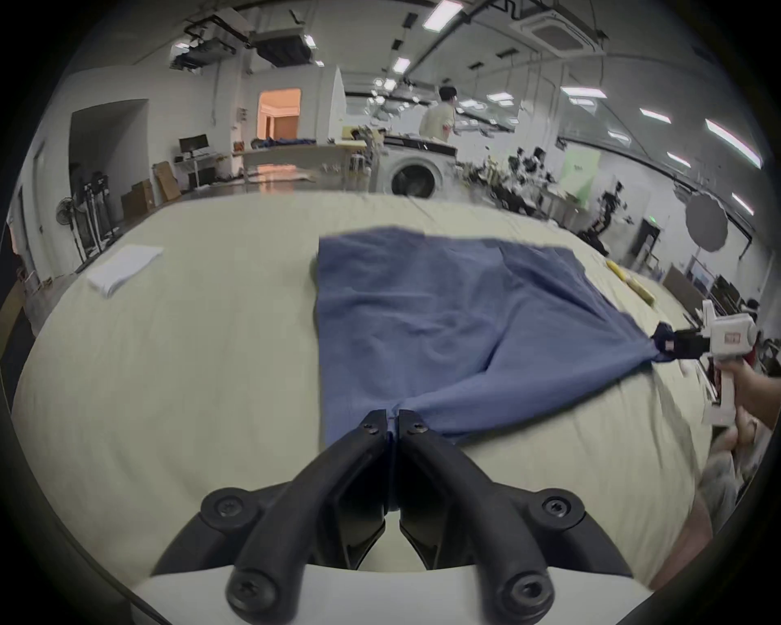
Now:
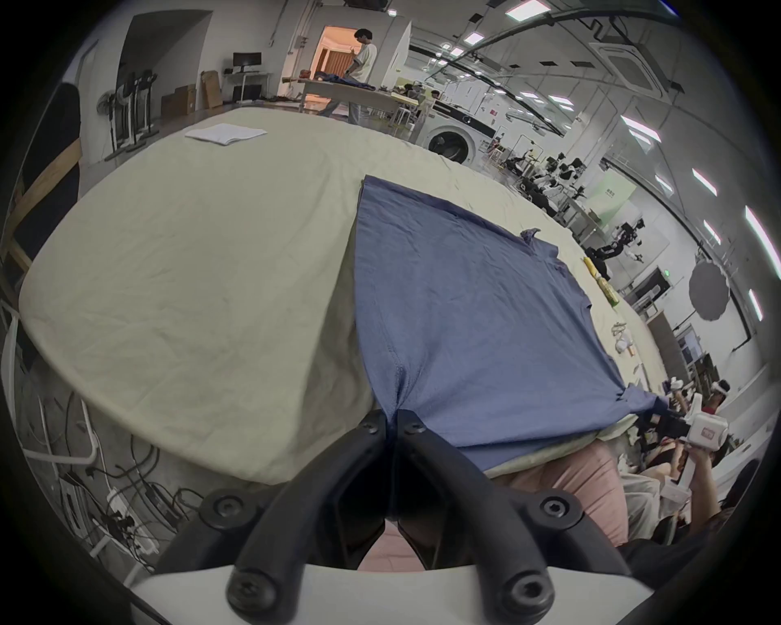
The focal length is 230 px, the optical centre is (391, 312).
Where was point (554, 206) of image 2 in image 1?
[530, 203]
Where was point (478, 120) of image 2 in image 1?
[434, 142]
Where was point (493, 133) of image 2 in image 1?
[454, 151]
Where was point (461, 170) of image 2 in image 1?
[441, 208]
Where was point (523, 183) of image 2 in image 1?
[493, 191]
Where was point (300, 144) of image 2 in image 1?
[201, 258]
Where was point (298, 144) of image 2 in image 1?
[198, 260]
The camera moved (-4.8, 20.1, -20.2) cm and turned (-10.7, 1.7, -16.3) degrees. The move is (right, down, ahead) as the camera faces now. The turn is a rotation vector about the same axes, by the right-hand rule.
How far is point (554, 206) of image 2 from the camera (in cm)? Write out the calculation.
Match in image 1: (530, 203)
Lens distortion: too large to triangulate
Depth by eye ≈ 379.6 cm
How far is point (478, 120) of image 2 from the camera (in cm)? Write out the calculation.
Match in image 1: (434, 142)
Lens distortion: too large to triangulate
Depth by eye ≈ 136.4 cm
